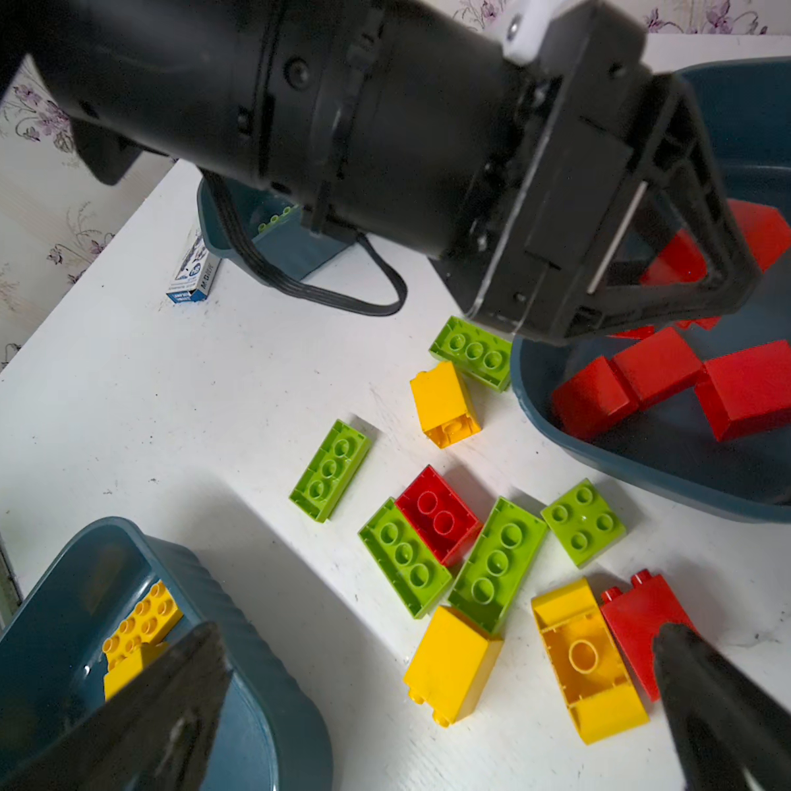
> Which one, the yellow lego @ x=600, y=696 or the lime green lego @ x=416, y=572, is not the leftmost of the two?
The yellow lego.
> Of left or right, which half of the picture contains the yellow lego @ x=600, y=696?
Right.
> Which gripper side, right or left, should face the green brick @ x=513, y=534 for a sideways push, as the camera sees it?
Right.
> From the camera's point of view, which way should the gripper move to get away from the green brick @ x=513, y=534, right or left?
Left.
